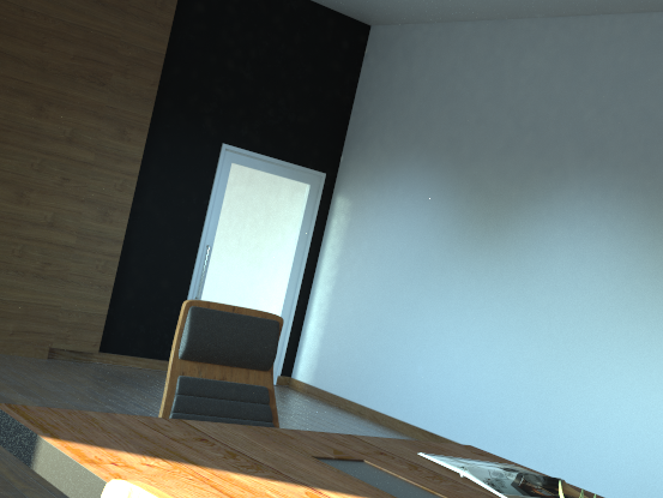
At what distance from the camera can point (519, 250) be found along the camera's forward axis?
857 cm

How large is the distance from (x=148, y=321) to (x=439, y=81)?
343 cm

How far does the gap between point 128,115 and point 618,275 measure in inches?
171

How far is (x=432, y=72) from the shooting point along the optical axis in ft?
32.4

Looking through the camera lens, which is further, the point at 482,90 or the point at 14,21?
the point at 482,90

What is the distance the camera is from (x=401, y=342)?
9.51 meters

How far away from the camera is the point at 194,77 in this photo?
9697mm

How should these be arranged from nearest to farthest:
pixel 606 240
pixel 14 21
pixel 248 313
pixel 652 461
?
pixel 248 313 < pixel 652 461 < pixel 606 240 < pixel 14 21

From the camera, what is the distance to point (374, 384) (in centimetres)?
969

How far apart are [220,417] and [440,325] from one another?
5657 mm

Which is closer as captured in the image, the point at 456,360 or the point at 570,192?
the point at 570,192

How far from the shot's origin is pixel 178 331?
362 cm

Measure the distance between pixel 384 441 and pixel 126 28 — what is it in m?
6.41

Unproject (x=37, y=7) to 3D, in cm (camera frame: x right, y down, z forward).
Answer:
(-231, -190, 872)

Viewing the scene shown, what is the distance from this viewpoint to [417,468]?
3.18 metres

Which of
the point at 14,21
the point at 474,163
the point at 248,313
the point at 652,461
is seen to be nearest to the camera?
the point at 248,313

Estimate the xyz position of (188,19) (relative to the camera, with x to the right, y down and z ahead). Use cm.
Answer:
(-125, -201, 960)

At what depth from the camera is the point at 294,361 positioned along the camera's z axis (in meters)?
10.7

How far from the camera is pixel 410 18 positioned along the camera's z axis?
1004 centimetres

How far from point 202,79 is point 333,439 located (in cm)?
681

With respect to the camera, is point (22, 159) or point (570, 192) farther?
point (22, 159)

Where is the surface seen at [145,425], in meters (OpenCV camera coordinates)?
(-0.51, 0.49, 2.96)

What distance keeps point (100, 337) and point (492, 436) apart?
11.5ft
